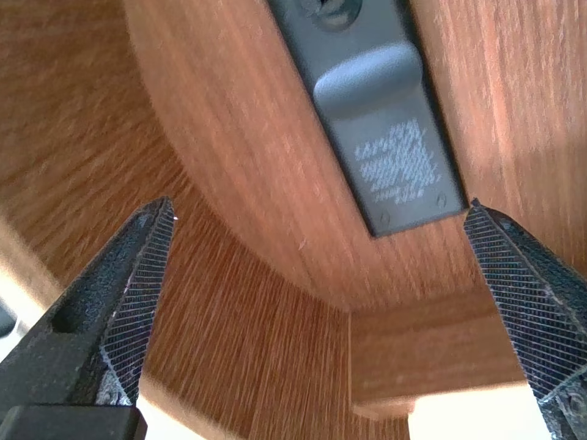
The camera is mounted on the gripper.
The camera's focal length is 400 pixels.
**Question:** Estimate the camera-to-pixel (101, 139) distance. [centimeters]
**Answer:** approximately 16.2 centimeters

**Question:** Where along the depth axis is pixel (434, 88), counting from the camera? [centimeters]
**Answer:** approximately 17.3 centimeters

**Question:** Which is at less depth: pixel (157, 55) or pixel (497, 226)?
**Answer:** pixel (497, 226)

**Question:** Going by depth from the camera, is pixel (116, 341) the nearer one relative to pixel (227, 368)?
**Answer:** yep

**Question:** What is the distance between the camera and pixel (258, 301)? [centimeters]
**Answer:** approximately 22.2 centimeters

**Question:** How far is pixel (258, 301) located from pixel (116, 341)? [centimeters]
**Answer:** approximately 14.8 centimeters

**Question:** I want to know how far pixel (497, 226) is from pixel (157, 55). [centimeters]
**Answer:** approximately 17.1 centimeters

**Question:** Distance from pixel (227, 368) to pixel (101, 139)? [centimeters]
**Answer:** approximately 11.4 centimeters

